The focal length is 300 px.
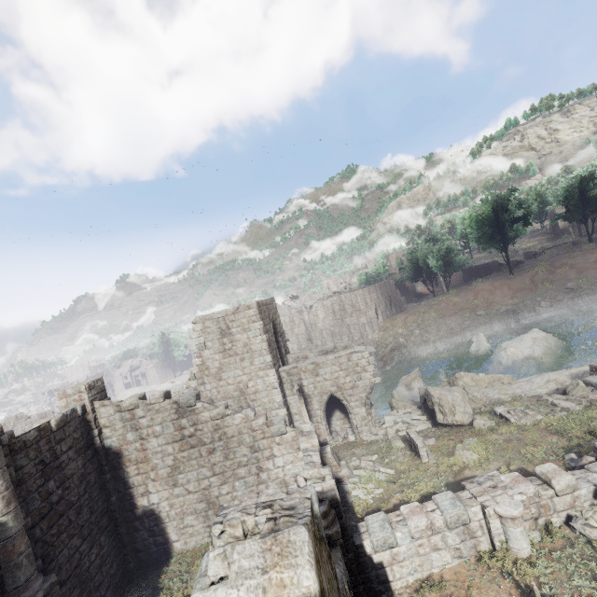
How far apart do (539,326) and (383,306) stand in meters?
21.5

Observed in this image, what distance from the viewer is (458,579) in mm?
8391

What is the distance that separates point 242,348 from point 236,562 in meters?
15.6

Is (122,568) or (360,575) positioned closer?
(360,575)

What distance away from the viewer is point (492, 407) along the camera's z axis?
1634cm

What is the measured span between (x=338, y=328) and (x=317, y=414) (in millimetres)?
27975

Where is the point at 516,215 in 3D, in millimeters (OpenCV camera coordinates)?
(28389, -10882, 38906)

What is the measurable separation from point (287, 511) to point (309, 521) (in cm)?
59

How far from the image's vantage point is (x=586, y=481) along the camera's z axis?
29.9 feet

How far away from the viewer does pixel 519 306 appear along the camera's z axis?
3872 centimetres

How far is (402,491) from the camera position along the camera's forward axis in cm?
1238

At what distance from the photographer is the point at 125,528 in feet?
42.9

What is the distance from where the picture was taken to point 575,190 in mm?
41844

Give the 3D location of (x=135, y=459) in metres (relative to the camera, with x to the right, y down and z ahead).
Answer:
(-7.21, 7.13, 13.23)

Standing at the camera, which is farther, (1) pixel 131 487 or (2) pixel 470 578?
(1) pixel 131 487

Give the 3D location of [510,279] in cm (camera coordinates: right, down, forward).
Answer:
(3033, -273, 4266)

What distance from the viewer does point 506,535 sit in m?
8.53

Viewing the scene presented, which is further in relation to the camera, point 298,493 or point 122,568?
point 122,568

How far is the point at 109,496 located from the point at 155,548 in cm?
315

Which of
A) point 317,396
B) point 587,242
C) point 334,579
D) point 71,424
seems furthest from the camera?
point 587,242

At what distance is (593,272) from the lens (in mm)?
36969

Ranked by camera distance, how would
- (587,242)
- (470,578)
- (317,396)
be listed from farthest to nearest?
(587,242) > (317,396) > (470,578)

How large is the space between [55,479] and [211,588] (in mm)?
10319
